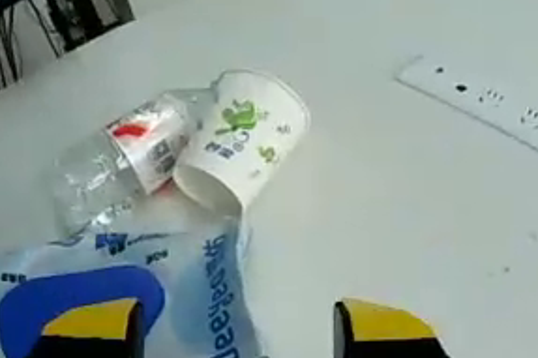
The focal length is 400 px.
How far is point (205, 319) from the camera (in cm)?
16.5
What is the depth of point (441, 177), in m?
0.23
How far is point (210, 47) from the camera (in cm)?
47.7
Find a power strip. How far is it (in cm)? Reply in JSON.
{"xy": [507, 120], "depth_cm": 25.3}
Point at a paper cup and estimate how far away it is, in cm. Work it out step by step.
Position in the image: (257, 119)
Opposite edges: (203, 118), (278, 167)
Apparent span = sqrt((278 - 203)^2 + (167 - 118)^2) = 90 px
True span ≈ 5.6 cm
Depth = focal length * true span / apparent span = 400 * 5.6 / 90 = 24.9 cm
